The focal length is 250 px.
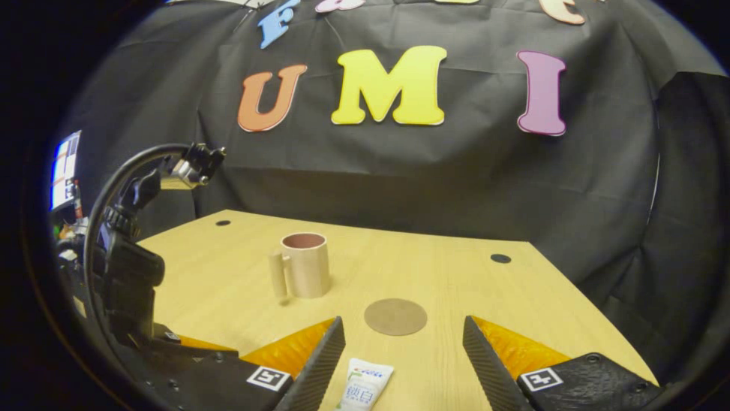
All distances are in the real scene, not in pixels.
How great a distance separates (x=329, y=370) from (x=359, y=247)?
49.4 centimetres

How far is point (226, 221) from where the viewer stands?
0.77 m

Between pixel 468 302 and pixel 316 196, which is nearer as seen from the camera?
pixel 468 302

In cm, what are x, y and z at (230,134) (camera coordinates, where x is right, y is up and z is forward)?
(-65.2, 37.3, 95.9)

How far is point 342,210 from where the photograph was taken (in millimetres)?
781

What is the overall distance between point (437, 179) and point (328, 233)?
0.37m

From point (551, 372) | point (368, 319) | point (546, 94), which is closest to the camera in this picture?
point (551, 372)

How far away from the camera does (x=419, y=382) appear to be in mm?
195

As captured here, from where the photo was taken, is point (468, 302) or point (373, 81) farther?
point (373, 81)

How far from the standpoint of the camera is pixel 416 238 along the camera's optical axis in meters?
0.66

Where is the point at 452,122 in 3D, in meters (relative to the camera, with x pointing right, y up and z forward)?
(0.244, 0.276, 0.624)

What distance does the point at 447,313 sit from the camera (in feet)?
1.07

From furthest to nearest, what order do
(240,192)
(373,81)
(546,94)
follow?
(240,192) → (373,81) → (546,94)

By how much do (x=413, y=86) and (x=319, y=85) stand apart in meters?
0.35

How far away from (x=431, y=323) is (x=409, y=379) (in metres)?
0.12

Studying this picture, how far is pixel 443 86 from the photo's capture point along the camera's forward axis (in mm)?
617

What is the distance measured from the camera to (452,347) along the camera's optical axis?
249mm

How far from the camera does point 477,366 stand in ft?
0.30

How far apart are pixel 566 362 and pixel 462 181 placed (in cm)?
64.6

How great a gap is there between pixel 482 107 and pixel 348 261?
0.59m

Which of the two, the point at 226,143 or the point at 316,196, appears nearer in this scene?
the point at 316,196

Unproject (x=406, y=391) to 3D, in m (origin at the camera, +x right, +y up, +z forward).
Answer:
(0.031, -0.229, 0.183)

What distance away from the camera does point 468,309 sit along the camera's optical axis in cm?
33.1
